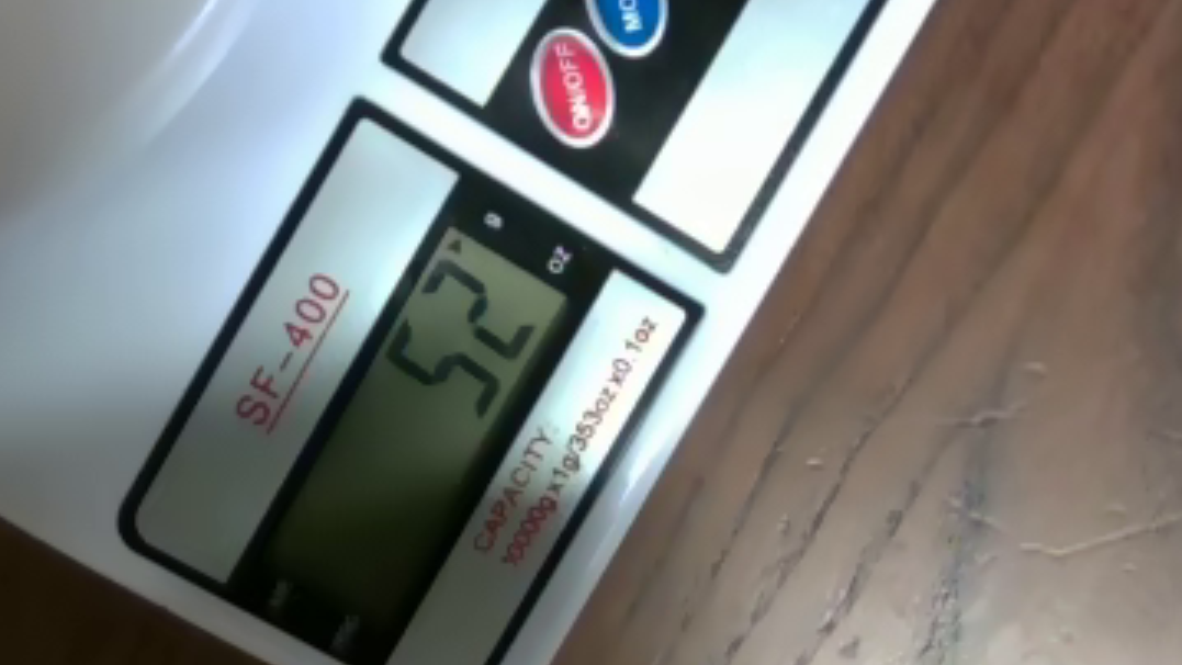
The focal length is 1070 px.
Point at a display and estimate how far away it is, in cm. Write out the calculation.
Position in the image: (386, 495)
Edge pixels: (326, 601), (514, 265)
Size in pixels = √((514 − 326)² + (601 − 265)²) = 385 px
Physical size ≈ 5.3 cm
Distance from the camera = focal length × physical size / size in pixels = 1070 × 5.3 / 385 = 14.7 cm
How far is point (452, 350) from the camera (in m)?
0.148
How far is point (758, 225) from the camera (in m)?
0.152
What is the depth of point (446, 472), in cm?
14.9
